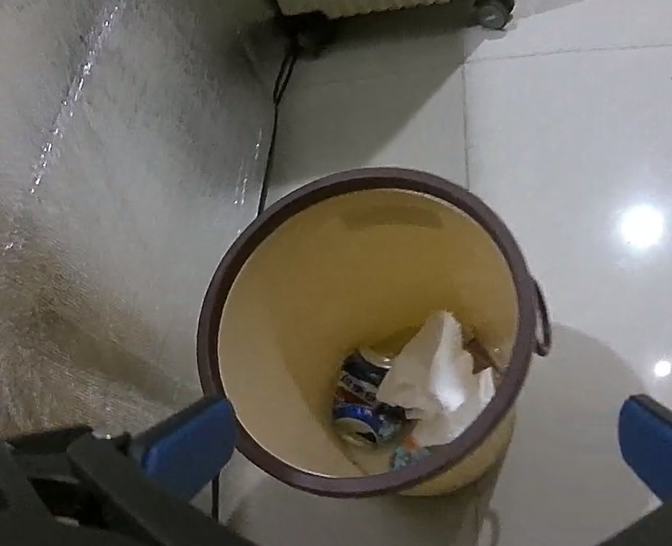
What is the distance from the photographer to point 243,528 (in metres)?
0.64

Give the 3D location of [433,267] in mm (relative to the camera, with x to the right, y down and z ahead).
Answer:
(89, -5, 542)

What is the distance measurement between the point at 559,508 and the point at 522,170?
1.367 ft

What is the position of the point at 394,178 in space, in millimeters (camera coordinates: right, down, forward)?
(44, -72, 451)

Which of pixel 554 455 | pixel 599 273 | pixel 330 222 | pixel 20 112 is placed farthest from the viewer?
pixel 599 273

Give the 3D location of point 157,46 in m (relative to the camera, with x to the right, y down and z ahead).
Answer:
(-0.197, -0.236, 0.585)

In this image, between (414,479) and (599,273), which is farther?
(599,273)

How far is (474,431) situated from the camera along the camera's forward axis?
35.2cm

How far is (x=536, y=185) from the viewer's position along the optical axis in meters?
0.71

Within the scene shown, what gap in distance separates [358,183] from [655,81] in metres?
0.53

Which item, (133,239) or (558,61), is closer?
(133,239)

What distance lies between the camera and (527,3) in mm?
859

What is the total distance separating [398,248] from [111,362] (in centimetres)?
27.8

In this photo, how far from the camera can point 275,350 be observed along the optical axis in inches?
20.90

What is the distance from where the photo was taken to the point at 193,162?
25.43 inches

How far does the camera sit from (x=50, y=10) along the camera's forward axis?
426 mm

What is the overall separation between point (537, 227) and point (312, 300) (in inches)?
11.82

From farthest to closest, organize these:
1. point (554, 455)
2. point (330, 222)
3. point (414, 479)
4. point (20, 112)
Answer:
point (554, 455)
point (330, 222)
point (20, 112)
point (414, 479)

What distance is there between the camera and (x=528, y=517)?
54.4 centimetres

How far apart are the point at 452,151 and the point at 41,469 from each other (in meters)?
0.74

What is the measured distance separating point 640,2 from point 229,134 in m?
0.67

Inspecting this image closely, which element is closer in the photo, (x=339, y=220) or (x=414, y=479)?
(x=414, y=479)

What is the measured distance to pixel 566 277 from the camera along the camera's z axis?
25.25 inches
